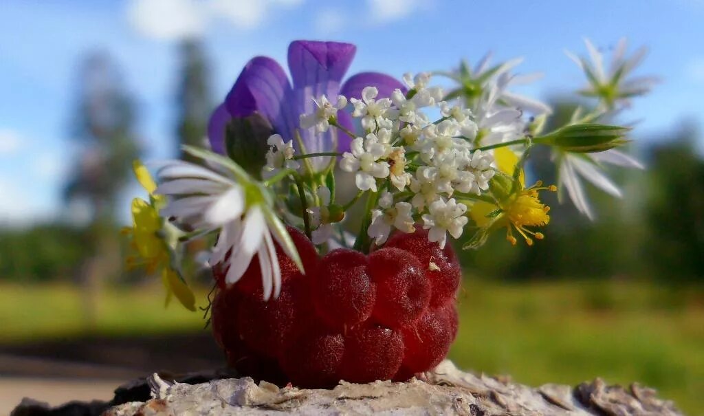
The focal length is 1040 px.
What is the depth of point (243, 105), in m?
0.08
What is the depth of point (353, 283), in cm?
6.9
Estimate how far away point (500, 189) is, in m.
0.07
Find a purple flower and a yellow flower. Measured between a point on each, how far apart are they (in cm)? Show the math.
Purple flower: pixel (298, 95), depth ≈ 7.7 cm
Yellow flower: pixel (153, 242), depth ≈ 7.6 cm
Difference in the image plane ≈ 1.5 cm
Depth difference = 7.7 - 7.6 = 0.1 cm
Straight-line distance = sqrt(difference in the image plane^2 + depth difference^2) = sqrt(1.5^2 + 0.1^2) = 1.5 cm
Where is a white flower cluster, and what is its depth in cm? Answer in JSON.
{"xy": [415, 157], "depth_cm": 7.0}
